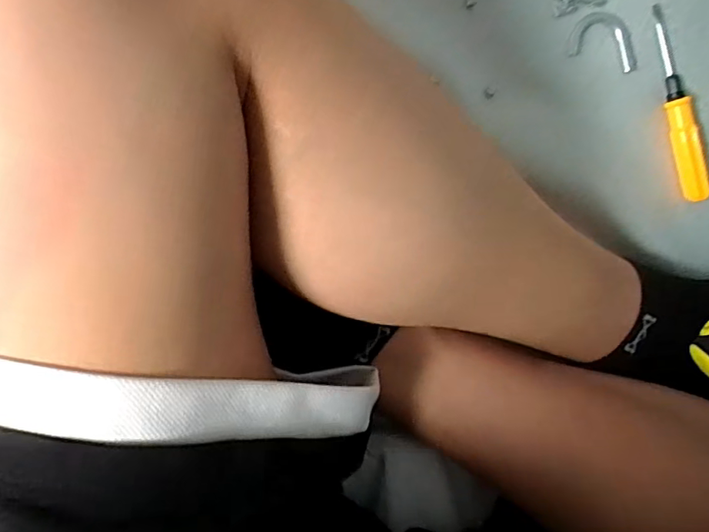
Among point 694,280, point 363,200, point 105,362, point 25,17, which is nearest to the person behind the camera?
point 25,17

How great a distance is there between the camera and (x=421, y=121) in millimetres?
226

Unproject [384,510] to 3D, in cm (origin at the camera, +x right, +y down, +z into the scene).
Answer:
(2.0, 16.4, 35.2)

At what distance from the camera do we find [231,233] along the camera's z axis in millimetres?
211

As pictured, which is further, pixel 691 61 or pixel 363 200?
pixel 691 61

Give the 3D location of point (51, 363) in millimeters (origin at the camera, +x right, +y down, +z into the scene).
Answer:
(-105, 34, 184)

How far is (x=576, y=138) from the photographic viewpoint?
14.04 inches

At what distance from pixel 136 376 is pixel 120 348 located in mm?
13

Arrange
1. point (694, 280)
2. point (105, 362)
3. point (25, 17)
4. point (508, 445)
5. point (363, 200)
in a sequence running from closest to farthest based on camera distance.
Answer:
1. point (25, 17)
2. point (105, 362)
3. point (363, 200)
4. point (508, 445)
5. point (694, 280)

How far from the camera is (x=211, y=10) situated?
172mm

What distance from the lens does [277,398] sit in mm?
234

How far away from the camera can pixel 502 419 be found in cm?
29.5

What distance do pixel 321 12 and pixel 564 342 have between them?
0.222 metres

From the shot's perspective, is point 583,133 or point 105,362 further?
point 583,133

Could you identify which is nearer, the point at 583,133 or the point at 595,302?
the point at 595,302

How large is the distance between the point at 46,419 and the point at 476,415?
0.210 meters

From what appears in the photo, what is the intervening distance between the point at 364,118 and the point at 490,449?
0.201 m

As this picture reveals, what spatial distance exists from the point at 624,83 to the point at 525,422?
0.233m

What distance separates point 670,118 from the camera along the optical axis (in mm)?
351

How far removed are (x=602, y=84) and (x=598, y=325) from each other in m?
0.163

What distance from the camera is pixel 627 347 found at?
0.321m

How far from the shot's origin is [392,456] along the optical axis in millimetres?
349

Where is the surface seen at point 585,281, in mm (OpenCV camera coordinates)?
(127, 8, 286)
